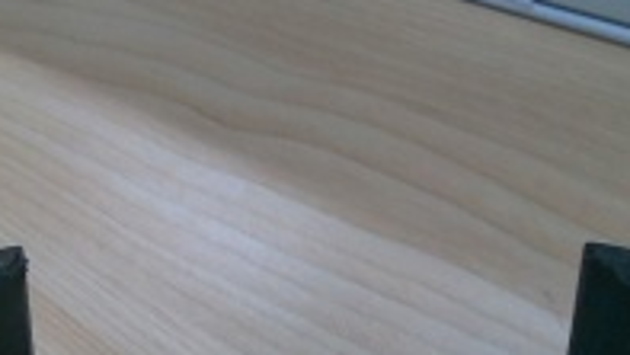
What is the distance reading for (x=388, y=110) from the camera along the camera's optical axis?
7.85 inches

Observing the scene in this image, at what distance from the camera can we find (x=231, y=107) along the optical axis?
0.667 feet

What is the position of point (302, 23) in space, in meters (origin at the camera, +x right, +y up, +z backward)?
(-0.005, 0.049, -0.227)

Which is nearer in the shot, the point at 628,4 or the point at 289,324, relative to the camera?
the point at 289,324

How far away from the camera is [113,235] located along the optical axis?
6.80 inches

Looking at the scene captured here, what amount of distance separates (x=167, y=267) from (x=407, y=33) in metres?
0.107

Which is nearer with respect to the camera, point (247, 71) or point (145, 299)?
point (145, 299)

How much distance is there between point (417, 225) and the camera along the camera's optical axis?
0.566 feet

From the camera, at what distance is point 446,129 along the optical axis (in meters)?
0.194

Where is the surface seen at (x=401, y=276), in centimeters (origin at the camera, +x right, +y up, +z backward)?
(2.0, -2.3, -16.3)

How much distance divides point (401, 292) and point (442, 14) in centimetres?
10.4

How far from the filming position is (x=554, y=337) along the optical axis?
15.2cm

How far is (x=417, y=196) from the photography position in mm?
179

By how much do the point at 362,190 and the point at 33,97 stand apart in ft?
0.351

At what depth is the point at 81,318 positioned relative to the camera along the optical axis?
157 mm

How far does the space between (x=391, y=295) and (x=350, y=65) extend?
0.081 meters

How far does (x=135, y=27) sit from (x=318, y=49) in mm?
62

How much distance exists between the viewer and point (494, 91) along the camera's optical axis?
0.666 ft

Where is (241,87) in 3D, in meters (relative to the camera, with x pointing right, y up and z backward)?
(-0.022, 0.026, -0.209)

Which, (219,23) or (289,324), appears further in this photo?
(219,23)

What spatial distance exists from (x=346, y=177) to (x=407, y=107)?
0.102ft
